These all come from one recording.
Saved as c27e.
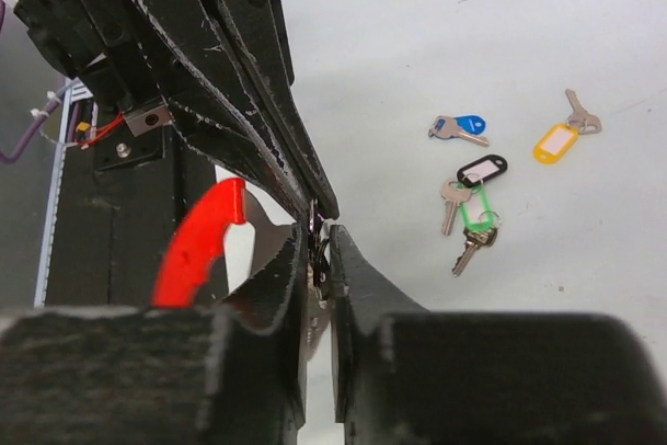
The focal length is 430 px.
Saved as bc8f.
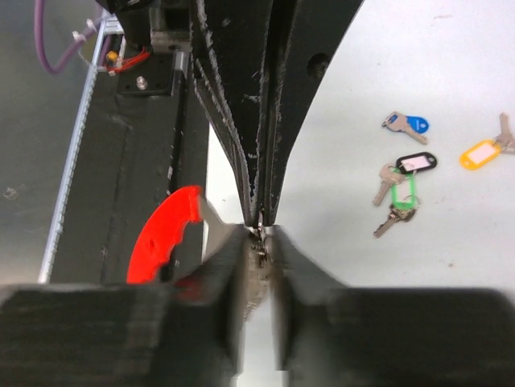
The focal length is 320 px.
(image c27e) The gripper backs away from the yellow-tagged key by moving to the left.
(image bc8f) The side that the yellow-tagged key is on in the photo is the right.
